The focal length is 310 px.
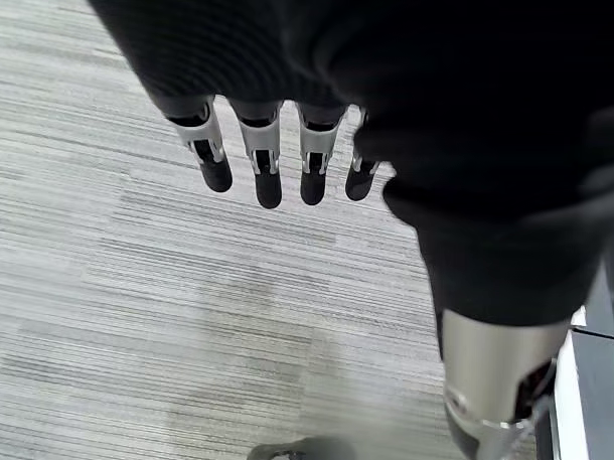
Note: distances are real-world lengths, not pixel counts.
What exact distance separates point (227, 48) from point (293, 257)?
0.479m

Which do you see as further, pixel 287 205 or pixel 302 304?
pixel 287 205

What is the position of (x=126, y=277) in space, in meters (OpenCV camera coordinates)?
(-0.285, 0.076, 0.501)

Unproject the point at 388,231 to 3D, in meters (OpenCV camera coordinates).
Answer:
(0.151, 0.002, 0.583)

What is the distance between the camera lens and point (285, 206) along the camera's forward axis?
1.892 feet

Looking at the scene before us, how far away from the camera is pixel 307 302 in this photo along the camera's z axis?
0.517 meters

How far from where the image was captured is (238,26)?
2.63 inches

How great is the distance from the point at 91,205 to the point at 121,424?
1.134 ft

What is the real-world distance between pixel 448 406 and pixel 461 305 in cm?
3.2

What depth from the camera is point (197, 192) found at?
1.861 ft

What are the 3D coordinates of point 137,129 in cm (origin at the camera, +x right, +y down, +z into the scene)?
(-31.3, -18.5, 60.5)

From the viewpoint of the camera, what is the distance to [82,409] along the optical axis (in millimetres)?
429

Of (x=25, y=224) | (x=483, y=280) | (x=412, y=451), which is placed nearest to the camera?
(x=483, y=280)

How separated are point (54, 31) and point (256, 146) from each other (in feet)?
2.645

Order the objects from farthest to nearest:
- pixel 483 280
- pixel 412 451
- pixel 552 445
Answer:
pixel 412 451
pixel 552 445
pixel 483 280

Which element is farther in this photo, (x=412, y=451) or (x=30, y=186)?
(x=30, y=186)

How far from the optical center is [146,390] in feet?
1.465

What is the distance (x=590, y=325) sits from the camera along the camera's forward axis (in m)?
0.409

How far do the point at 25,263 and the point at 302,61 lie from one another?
617mm

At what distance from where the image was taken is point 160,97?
0.314ft

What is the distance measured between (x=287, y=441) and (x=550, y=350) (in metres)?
0.485

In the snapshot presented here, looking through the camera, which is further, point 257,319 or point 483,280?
point 257,319

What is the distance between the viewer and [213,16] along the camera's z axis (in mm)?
65
